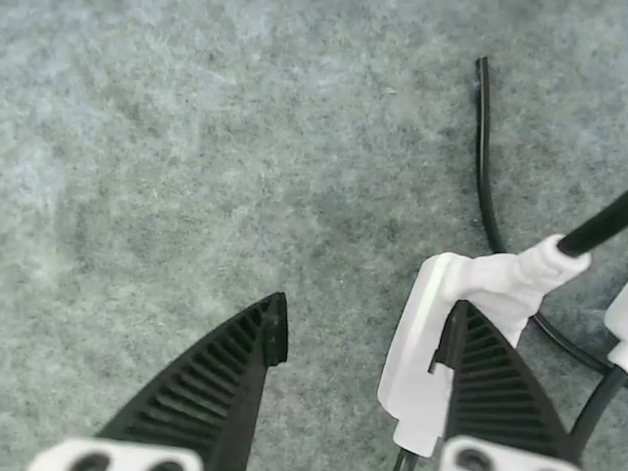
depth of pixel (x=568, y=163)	14.5 cm
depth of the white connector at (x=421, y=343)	13.3 cm
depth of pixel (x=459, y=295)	12.3 cm
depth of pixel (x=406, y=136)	14.5 cm
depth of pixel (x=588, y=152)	14.4 cm
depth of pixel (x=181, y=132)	14.6 cm
